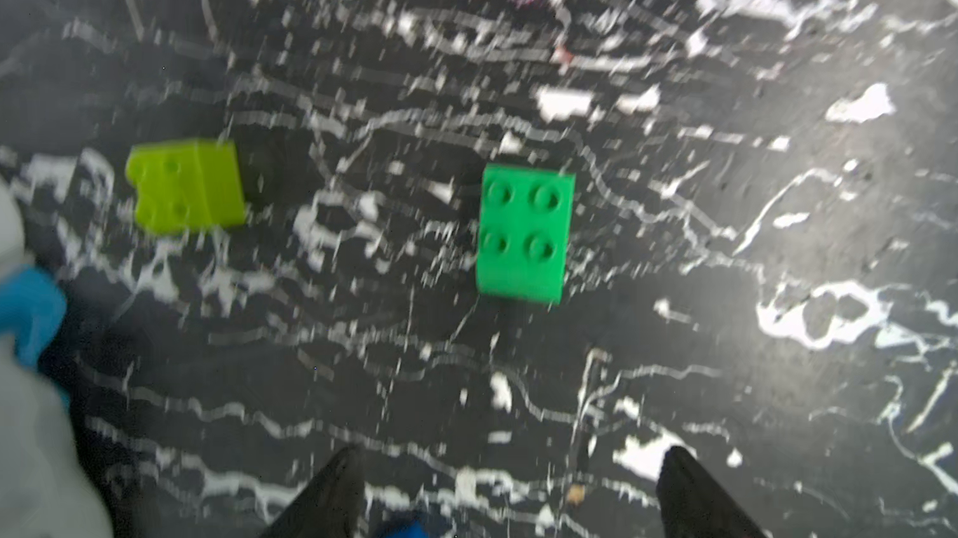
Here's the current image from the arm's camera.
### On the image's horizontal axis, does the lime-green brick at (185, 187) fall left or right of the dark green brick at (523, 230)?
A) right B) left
B

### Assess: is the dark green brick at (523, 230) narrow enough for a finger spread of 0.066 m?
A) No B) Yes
B

